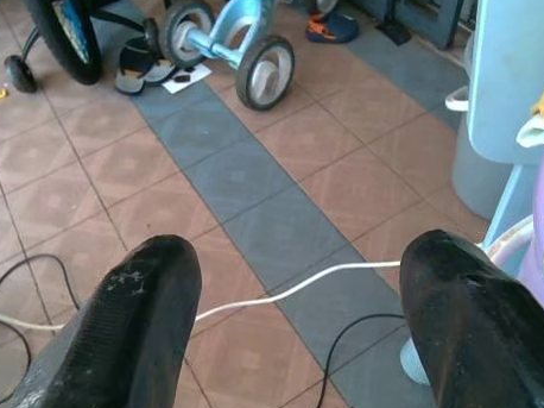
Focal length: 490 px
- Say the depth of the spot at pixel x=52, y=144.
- Around 126.1 centimeters.
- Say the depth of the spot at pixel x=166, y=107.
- Around 129.6 centimeters.
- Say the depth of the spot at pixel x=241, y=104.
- Around 127.6 centimeters.
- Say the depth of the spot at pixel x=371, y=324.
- Around 89.5 centimeters.
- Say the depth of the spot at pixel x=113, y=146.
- Around 123.3 centimeters.
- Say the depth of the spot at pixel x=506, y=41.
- Around 38.1 centimeters.
